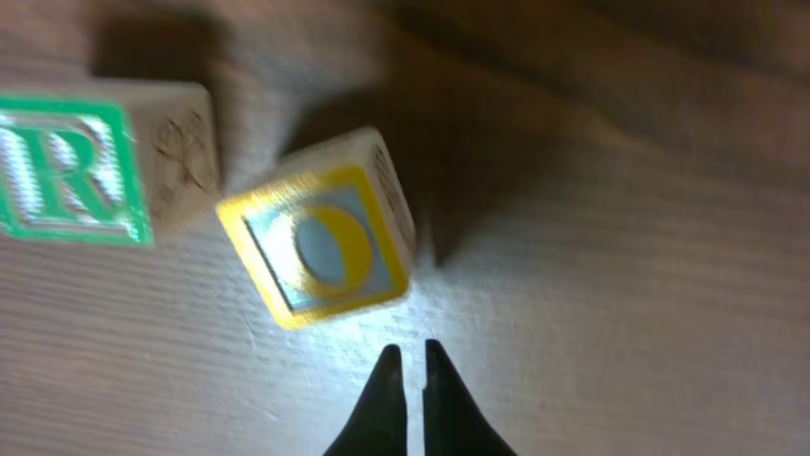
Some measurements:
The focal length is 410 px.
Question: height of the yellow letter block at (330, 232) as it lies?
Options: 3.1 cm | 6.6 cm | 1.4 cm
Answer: 3.1 cm

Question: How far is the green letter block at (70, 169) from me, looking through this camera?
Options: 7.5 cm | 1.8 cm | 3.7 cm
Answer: 7.5 cm

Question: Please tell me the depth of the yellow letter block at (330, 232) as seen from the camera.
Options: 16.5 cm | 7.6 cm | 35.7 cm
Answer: 7.6 cm

